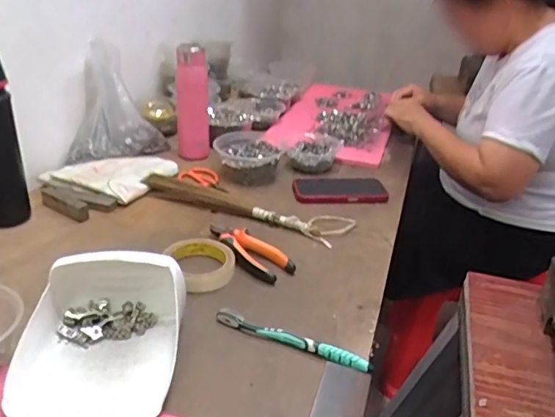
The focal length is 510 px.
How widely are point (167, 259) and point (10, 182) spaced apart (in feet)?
1.139

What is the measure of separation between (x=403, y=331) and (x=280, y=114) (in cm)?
68.9

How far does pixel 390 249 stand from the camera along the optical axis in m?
0.779

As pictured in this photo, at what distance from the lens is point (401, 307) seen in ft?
4.559

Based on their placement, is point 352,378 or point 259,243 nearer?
point 352,378

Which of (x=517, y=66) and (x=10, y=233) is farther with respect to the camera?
(x=517, y=66)

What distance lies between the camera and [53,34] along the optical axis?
35.39 inches

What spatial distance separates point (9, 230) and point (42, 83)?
27.8cm

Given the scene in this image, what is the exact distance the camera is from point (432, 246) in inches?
57.17

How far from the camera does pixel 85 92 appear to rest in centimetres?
99.3

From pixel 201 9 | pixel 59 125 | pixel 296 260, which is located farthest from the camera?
pixel 201 9

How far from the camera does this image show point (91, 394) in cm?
49.6

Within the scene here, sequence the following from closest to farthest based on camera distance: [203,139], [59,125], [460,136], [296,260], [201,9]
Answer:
[296,260] < [59,125] < [203,139] < [460,136] < [201,9]

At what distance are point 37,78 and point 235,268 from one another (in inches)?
20.17

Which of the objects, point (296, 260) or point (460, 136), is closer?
point (296, 260)

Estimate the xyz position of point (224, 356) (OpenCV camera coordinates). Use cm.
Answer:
(-5.8, 16.1, 55.5)

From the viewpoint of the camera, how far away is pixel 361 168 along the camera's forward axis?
1061 mm

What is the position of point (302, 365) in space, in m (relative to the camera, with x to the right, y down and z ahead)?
(0.027, 0.170, 0.554)

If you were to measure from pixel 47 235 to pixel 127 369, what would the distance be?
32.7cm

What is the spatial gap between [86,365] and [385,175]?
0.701 m

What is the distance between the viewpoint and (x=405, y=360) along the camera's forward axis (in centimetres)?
145.7

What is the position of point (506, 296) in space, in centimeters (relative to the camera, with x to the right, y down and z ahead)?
(33.4, 12.8, 74.4)

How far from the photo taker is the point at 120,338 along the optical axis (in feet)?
1.836
